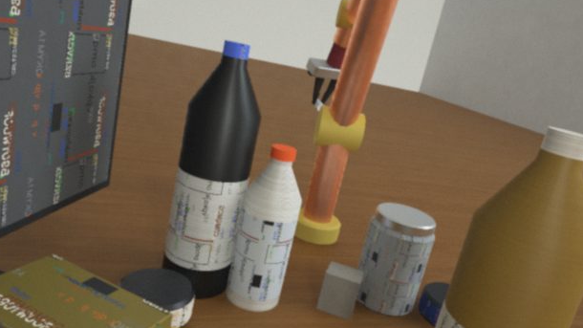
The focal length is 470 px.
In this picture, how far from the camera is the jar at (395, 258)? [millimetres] 611
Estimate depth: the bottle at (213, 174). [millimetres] 539
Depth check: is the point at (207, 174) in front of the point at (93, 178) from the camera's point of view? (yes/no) yes
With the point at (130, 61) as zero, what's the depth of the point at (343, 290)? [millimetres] -1957
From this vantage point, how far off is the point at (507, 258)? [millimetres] 324
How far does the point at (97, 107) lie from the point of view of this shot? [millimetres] 598
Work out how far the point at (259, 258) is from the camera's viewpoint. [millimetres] 565
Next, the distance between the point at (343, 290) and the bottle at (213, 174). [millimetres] 225
